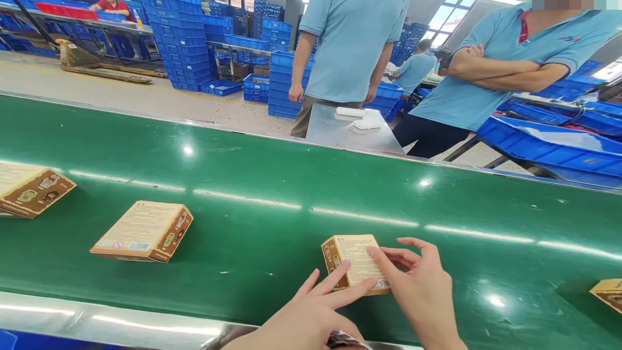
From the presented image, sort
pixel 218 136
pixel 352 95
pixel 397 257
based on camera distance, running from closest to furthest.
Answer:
1. pixel 397 257
2. pixel 218 136
3. pixel 352 95

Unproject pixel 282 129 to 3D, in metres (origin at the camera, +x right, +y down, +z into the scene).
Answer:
(-0.364, -0.749, 2.164)

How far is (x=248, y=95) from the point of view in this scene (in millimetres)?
2667

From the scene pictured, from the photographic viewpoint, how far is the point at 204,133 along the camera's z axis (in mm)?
548

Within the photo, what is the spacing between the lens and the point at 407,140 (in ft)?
4.277

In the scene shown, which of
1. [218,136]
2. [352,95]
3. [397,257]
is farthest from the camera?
[352,95]

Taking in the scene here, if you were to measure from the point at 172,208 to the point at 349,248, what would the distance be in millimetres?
299

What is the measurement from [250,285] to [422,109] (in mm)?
1346

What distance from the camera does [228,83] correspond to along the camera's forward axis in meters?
2.827

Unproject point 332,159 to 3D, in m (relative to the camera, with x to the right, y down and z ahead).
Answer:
(0.068, -0.066, 0.598)

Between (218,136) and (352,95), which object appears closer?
(218,136)

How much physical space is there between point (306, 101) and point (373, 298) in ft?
4.162

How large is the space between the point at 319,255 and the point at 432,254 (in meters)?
0.170

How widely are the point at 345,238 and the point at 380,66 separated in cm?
132.4

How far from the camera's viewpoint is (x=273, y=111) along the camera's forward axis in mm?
2352

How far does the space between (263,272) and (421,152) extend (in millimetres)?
1396

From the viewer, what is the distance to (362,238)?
0.975 ft

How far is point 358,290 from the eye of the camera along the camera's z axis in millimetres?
217

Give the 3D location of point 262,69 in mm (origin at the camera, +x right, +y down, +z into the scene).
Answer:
(-821, -2336, 2952)

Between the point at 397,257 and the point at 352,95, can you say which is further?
the point at 352,95

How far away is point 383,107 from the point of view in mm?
2318

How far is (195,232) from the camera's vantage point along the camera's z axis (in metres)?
0.293
